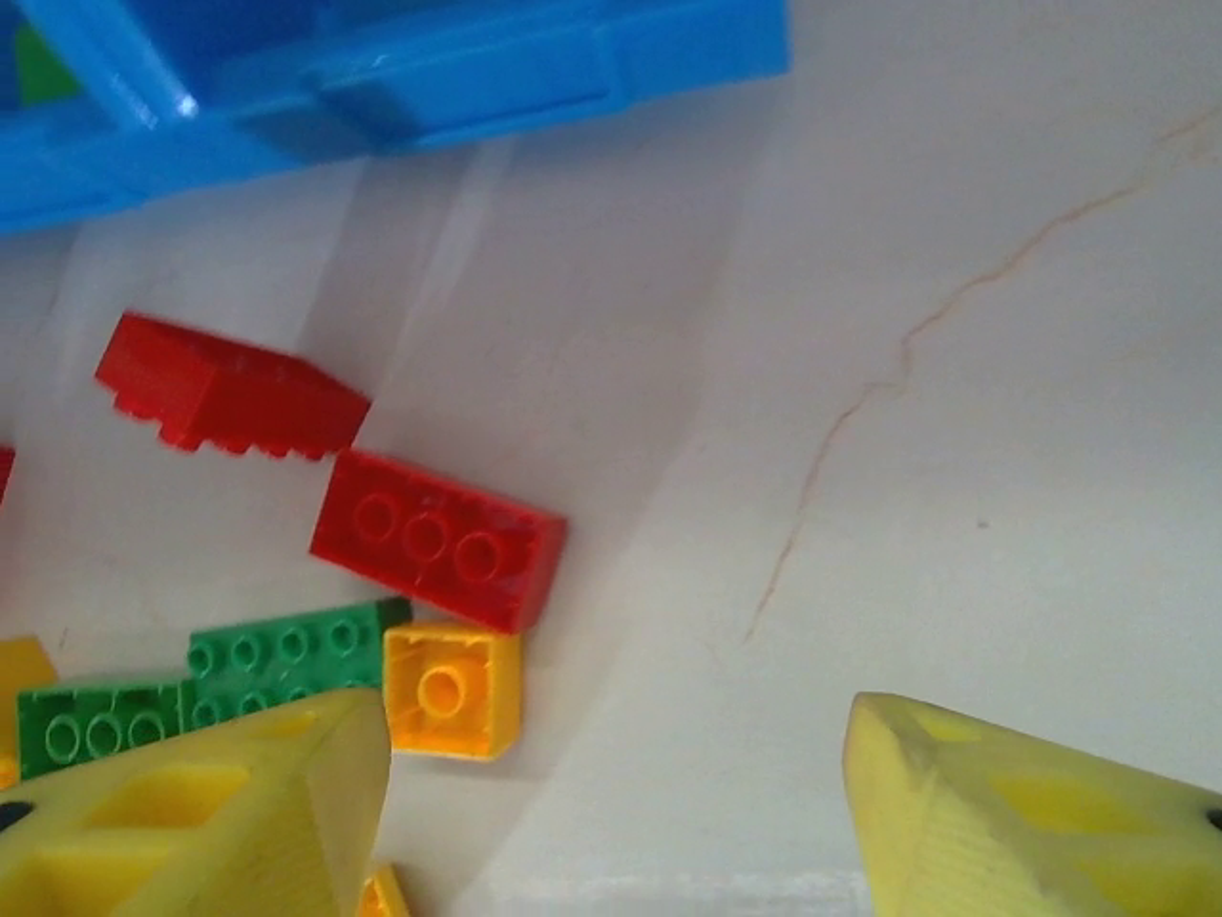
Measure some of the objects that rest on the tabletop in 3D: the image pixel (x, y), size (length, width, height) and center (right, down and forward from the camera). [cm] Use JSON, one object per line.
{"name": "red toy brick", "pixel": [201, 386], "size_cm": [3.3, 2.5, 6.3], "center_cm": [-9.6, -1.8, 20.2]}
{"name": "red toy brick", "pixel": [489, 560], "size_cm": [6.5, 3.3, 2.2], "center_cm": [-4.5, 2.2, 20.8]}

